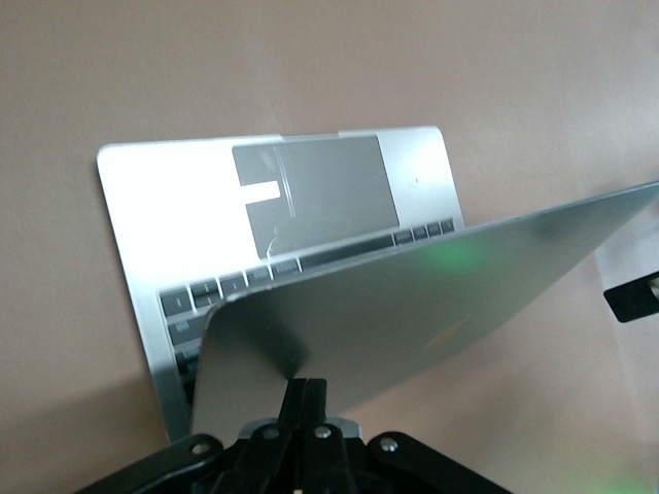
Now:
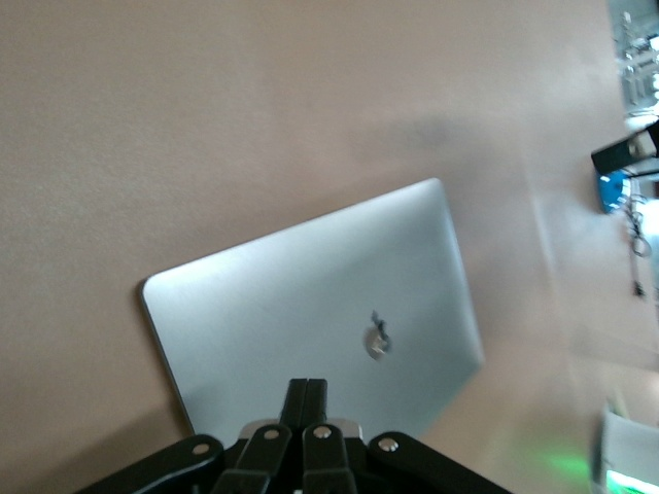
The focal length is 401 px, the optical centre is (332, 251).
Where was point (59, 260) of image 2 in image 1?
[27, 115]
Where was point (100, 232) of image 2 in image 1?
[69, 100]
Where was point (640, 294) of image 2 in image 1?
out of view
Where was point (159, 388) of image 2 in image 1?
[105, 249]
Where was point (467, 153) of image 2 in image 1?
[489, 115]
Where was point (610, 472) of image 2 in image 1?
out of view
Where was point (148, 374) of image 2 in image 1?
[97, 233]
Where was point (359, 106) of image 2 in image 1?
[356, 46]
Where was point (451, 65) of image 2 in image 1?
[473, 26]
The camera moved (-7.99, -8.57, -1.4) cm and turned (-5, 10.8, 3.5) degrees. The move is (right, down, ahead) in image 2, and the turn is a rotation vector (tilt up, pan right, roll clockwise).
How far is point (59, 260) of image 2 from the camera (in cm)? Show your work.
In image 1: (27, 115)
Lens distortion: small
Corrected for the turn = (27, 115) rotated by (5, -10.8, -3.5) degrees = (-142, 69)
Parallax in x = -142 - 59 = -201 px
Pixels from centre = -142 - 332 = -474 px
Depth = (focal length · move right - pixels from centre · move ahead) / parallax = (401 · (-7.99) - (-474) · (-1.4)) / (-201) = (-3203.99 - 663.6) / (-201) = -3867.59 / (-201) = 19.2 cm
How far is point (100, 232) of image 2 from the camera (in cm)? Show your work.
In image 1: (69, 100)
Lens distortion: small
Corrected for the turn = (69, 100) rotated by (5, -10.8, -3.5) degrees = (-83, 51)
Parallax in x = -83 - 100 = -183 px
Pixels from centre = -83 - 332 = -415 px
Depth = (focal length · move right - pixels from centre · move ahead) / parallax = (401 · (-7.99) - (-415) · (-1.4)) / (-183) = (-3203.99 - 581) / (-183) = -3784.99 / (-183) = 20.7 cm
